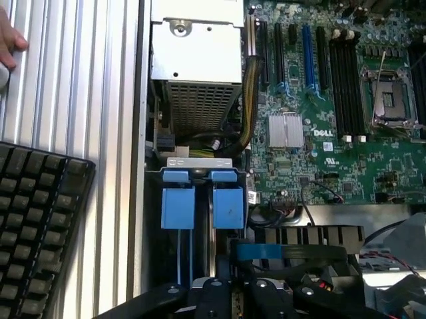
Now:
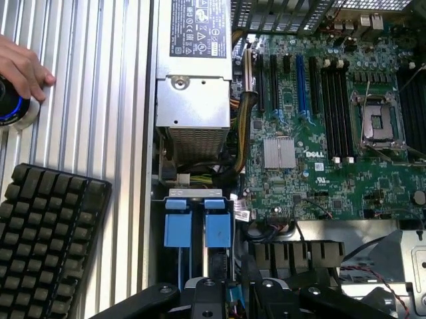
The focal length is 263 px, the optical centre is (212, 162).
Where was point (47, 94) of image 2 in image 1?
[18, 60]
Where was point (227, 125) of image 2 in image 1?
[239, 80]
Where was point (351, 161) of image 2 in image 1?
[363, 140]
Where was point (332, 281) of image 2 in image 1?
[352, 270]
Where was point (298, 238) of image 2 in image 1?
[306, 224]
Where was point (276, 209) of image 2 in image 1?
[283, 192]
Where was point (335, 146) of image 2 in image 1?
[345, 124]
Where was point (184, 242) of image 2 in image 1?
[185, 222]
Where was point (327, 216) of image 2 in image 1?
[338, 200]
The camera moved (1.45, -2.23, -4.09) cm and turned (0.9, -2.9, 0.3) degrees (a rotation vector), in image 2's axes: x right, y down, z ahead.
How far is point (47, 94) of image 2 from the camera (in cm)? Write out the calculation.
In image 1: (18, 60)
Lens distortion: small
With the camera's turn undone = (18, 60) rotated by (-0.9, 2.9, -0.3) degrees = (38, 69)
Disparity in y = 69 - 94 = -25 px
Pixels from centre = 69 - 162 = -93 px
Depth = (focal length * move down - pixels from centre * move ahead) / disparity = (263 * (-2.23) - (-93) * (-4.09)) / (-25) = (-586.49 - 380.37) / (-25) = -966.86 / (-25) = 38.7 cm
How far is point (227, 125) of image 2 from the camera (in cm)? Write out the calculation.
In image 1: (239, 80)
Lens distortion: small
With the camera's turn undone = (239, 80) rotated by (-0.9, 2.9, -0.3) degrees = (252, 84)
Disparity in y = 84 - 125 = -41 px
Pixels from centre = 84 - 162 = -78 px
Depth = (focal length * move down - pixels from centre * move ahead) / disparity = (263 * (-2.23) - (-78) * (-4.09)) / (-41) = (-586.49 - 319.02) / (-41) = -905.51 / (-41) = 22.1 cm
